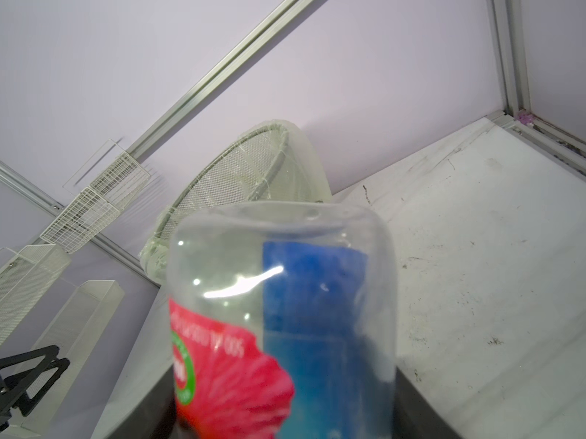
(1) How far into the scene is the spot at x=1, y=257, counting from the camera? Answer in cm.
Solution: 60.1 cm.
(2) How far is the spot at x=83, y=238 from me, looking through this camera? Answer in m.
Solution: 0.588 m.
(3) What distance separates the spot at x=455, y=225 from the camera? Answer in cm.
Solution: 42.9 cm.
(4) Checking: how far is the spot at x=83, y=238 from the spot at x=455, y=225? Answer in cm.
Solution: 81.1 cm.
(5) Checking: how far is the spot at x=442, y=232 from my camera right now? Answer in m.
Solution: 0.433 m.
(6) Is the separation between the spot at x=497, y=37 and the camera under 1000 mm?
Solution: Yes.
